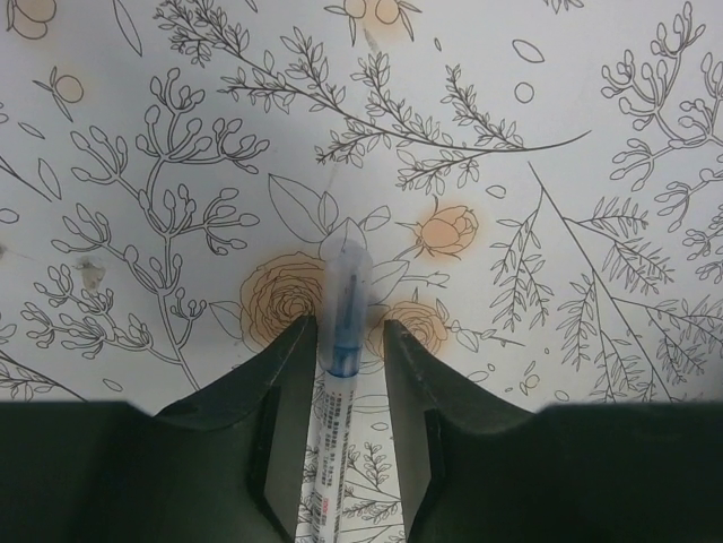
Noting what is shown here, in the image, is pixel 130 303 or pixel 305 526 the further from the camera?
pixel 305 526

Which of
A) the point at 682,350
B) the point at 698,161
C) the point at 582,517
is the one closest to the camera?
the point at 582,517

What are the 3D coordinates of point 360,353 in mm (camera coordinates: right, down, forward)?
(3, 27, 157)

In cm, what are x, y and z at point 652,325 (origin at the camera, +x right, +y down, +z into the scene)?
(11.8, 1.9, 17.2)

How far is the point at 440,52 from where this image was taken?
0.416 ft

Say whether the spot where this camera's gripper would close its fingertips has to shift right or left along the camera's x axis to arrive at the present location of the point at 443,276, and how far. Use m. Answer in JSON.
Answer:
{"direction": "right", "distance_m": 0.032}

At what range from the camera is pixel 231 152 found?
0.422ft

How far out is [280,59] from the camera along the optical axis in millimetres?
122

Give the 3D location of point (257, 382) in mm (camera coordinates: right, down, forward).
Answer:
(-19, 22, 90)

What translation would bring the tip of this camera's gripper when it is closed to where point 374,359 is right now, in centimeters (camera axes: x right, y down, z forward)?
(0.9, 1.2, 1.1)

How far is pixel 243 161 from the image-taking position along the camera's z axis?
13.0 centimetres

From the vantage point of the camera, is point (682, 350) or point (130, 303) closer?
point (130, 303)

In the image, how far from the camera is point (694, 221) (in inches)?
6.22

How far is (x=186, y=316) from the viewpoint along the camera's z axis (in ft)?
0.474

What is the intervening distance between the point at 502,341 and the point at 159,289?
0.121 m

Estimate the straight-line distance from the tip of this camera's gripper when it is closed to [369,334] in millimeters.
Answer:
10

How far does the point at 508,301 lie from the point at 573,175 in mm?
47

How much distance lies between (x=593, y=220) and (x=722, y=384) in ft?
0.349

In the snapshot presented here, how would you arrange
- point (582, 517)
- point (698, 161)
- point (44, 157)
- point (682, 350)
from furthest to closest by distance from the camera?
point (682, 350)
point (698, 161)
point (44, 157)
point (582, 517)

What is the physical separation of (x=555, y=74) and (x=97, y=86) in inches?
5.18

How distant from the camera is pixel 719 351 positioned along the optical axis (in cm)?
18.2

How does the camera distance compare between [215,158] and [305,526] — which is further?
[305,526]

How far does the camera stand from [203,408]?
7.5 centimetres

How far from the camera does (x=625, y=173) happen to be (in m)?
0.148

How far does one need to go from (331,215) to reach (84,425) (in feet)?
0.366

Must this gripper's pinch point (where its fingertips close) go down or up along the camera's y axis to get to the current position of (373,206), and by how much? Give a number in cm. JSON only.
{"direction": "up", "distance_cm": 4.0}

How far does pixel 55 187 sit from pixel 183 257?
1.56 inches
